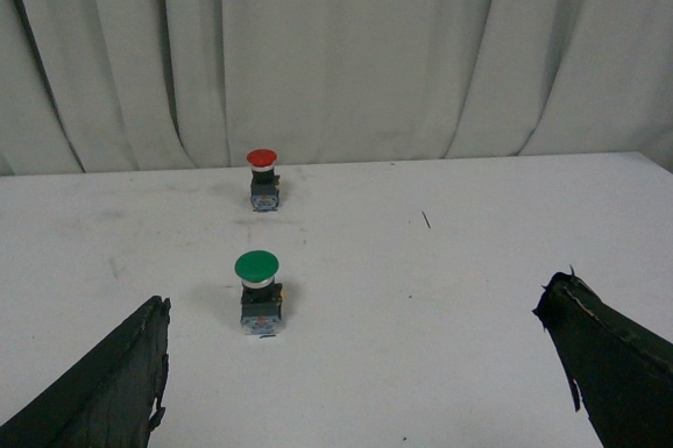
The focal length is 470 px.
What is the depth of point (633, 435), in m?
0.078
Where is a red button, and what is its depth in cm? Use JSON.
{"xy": [260, 158], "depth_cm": 58.5}
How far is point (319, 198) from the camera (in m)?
0.638
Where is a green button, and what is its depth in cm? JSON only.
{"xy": [257, 267], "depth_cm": 40.0}
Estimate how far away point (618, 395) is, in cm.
8.0
